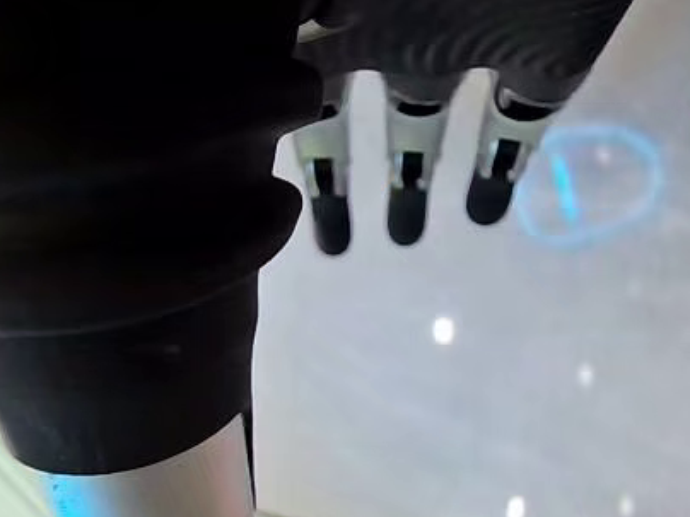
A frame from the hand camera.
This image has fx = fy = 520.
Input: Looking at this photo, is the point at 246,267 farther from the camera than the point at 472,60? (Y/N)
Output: N
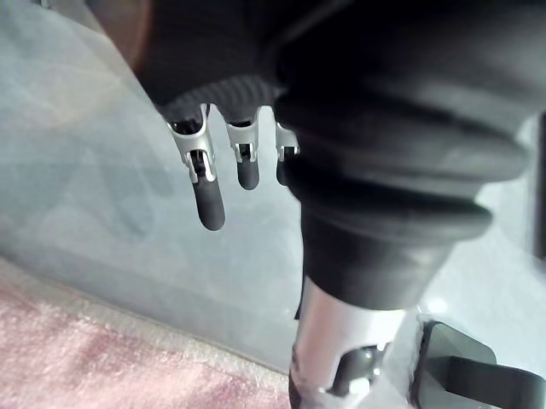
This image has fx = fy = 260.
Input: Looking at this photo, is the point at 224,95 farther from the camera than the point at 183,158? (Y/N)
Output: N
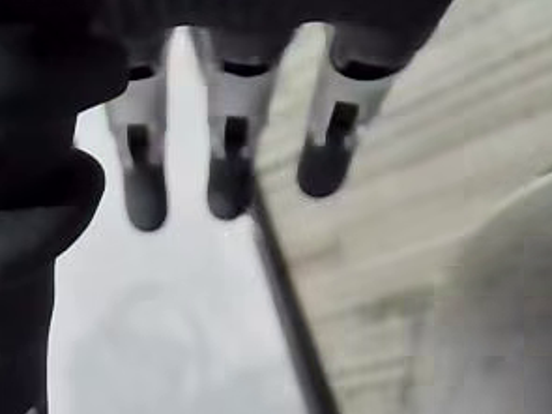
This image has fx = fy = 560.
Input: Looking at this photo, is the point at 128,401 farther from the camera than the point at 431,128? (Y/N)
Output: N
